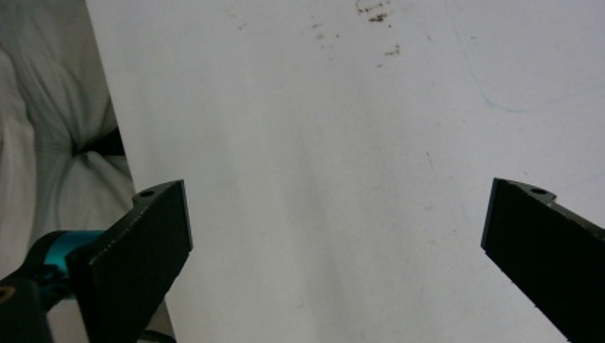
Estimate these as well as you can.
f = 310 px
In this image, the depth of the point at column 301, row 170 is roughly 25.5 centimeters.
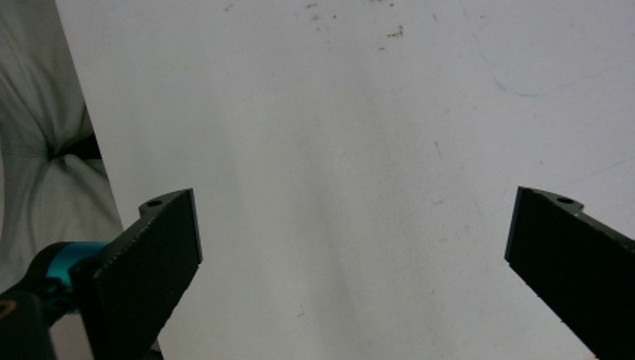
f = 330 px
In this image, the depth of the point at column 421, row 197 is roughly 24.5 centimeters.
